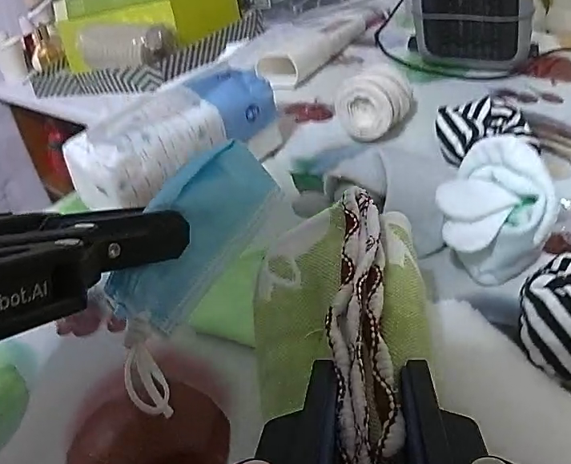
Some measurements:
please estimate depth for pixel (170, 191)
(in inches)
Pixel (170, 191) sits about 7.8 inches away.
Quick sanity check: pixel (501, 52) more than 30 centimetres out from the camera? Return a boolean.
true
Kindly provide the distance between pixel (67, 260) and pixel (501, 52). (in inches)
Close to 17.3 inches.
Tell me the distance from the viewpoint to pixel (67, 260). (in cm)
Roughly 12.0 centimetres from the viewpoint.
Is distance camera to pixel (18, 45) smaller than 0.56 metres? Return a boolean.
false
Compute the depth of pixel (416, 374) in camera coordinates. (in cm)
It's about 10.6 centimetres away.
